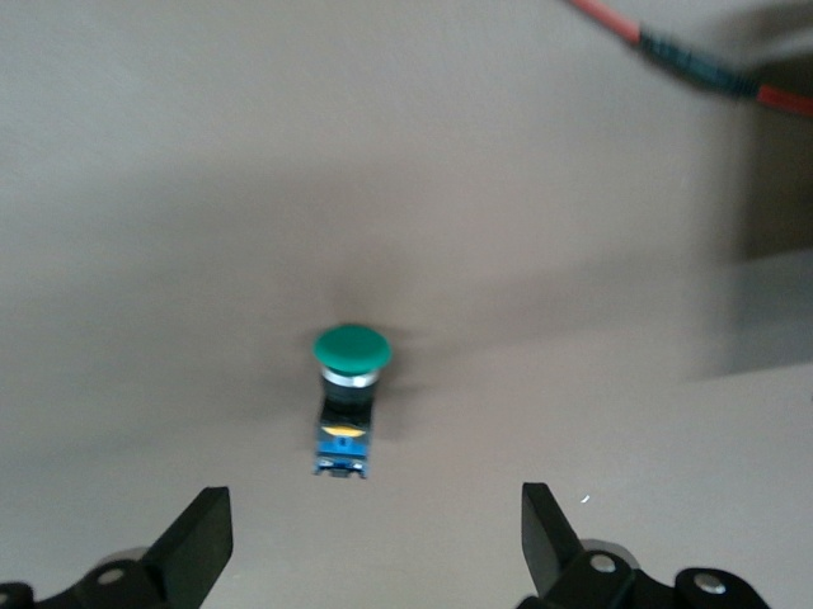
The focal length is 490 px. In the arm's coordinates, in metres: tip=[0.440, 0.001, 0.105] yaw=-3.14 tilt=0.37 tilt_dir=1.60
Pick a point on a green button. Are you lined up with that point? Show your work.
Green button: at (348, 349)
Going straight down, the gripper lands at: (387, 352)
Error right in the image: about -0.019 m
Error up in the image: about 0.004 m
Image right, in the arm's axes = (cos(yaw), sin(yaw)) = (cos(-3.14), sin(-3.14)) = (-1.000, -0.002)
Image up, in the arm's axes = (-sin(yaw), cos(yaw)) = (0.002, -1.000)
Move = error right * image right + error up * image up = -0.019 * (-1.000, -0.002) + 0.004 * (0.002, -1.000) = (0.019, -0.004) m
Goal = tip + move = (0.440, 0.001) + (0.019, -0.004) = (0.459, -0.003) m
Distance to move = sqrt(0.019^2 + (-0.004)^2) = 0.019 m
Lined up (within 0.02 m)? 0.019 < 0.02, so yes
